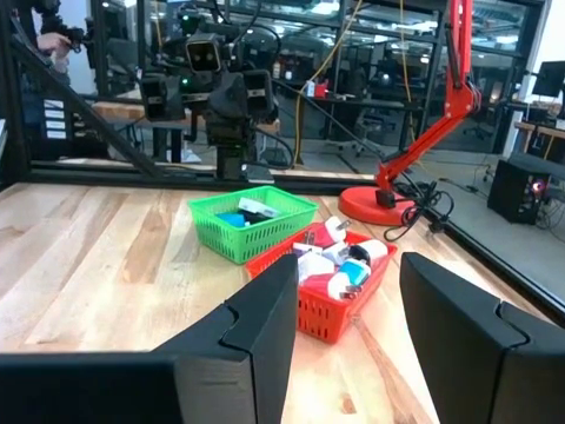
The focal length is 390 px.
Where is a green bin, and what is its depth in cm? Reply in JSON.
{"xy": [238, 243], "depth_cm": 47.6}
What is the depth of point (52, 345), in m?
0.320
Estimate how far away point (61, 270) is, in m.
0.424
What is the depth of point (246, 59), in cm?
59.0
